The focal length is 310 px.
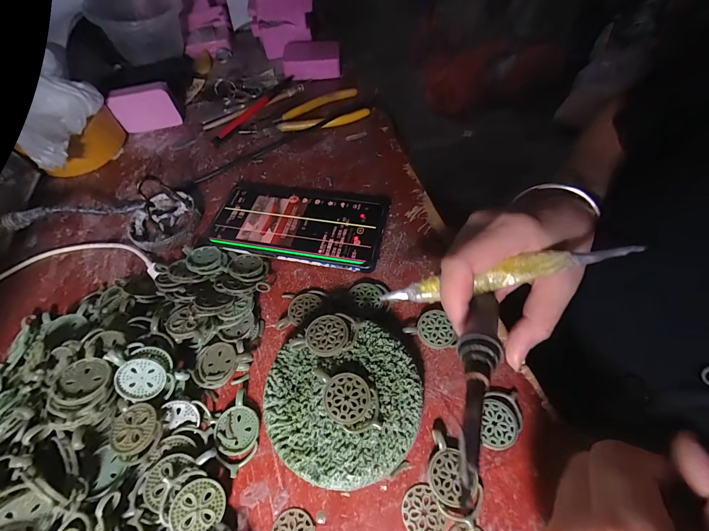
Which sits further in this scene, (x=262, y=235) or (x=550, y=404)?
(x=262, y=235)

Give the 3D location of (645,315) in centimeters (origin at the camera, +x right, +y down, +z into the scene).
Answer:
(18.9, 3.2, 20.3)

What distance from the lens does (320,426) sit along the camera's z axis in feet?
0.630

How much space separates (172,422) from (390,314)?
0.170 metres

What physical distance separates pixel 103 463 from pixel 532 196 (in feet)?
1.146

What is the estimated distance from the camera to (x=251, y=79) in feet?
1.431

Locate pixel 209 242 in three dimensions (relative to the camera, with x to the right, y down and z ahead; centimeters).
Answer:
(-13.2, -2.1, 28.6)

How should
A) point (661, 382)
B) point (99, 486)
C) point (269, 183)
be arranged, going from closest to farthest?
point (661, 382), point (99, 486), point (269, 183)

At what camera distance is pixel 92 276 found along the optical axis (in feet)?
0.958

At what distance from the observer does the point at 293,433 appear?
193 mm

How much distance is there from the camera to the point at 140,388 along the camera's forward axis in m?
0.210

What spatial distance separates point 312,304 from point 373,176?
15.7cm

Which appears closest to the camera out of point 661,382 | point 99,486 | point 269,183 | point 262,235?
point 661,382

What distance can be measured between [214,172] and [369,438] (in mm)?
313

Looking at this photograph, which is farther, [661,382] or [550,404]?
[550,404]

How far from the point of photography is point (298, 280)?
0.902 ft

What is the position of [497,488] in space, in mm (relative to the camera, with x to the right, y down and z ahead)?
(87, 135, 189)

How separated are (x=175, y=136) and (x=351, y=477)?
418 millimetres

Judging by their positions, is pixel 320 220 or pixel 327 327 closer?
pixel 327 327

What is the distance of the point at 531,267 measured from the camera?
7.51 inches

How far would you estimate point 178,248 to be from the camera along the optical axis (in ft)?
0.987

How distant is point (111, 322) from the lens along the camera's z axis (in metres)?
0.238

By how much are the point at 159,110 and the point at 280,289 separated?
296mm
